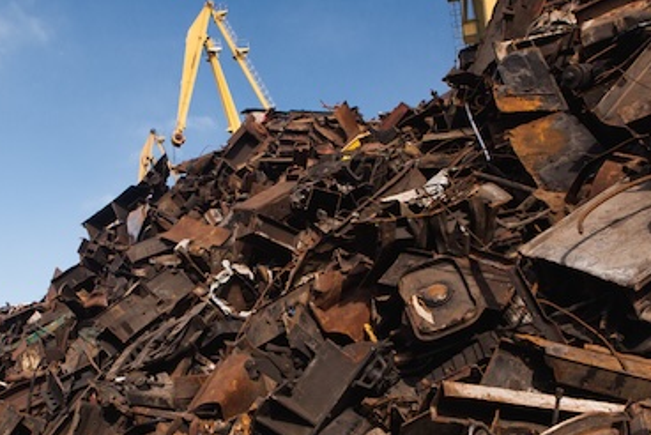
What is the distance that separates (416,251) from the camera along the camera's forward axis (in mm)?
6432

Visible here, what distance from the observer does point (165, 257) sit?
12.2 meters

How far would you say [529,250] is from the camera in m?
5.87

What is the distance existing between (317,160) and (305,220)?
286 centimetres

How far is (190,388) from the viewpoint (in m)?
7.63

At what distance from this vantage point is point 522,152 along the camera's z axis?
769 centimetres

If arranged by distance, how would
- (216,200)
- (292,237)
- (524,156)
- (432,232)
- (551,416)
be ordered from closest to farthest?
(551,416), (432,232), (524,156), (292,237), (216,200)

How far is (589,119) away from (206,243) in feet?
19.6

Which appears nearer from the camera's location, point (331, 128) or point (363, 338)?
point (363, 338)

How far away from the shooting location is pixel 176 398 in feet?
24.7

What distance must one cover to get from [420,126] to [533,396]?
20.6ft

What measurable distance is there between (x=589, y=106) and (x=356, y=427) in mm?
4117

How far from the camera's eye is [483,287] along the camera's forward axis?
5.78 metres

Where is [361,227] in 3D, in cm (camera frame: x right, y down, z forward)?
(34, 10, 755)

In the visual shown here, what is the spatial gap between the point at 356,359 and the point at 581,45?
184 inches

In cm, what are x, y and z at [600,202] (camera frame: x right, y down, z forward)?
(203, -10, 594)

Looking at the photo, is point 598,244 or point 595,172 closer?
point 598,244

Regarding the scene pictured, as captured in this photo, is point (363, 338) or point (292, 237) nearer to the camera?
point (363, 338)

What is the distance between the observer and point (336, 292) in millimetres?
7185

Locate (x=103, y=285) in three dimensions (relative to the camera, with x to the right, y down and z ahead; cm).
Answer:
(-412, 127, 1341)

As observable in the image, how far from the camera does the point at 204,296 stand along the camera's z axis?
31.5 feet

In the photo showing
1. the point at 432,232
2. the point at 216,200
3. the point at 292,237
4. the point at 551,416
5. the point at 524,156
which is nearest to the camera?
the point at 551,416

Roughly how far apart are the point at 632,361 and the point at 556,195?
2.35m
